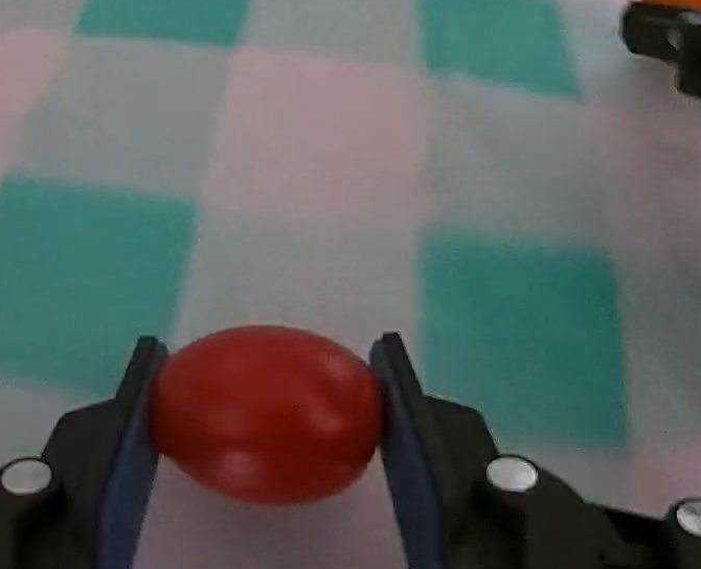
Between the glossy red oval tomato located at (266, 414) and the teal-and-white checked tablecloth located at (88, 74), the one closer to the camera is the glossy red oval tomato.
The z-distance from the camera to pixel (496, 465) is 3.2 inches.
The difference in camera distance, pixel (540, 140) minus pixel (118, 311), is 1.5 inches.
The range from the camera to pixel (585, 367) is 5.7 inches.
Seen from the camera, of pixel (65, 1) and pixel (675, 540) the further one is pixel (65, 1).
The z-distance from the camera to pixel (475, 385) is 5.5 inches.
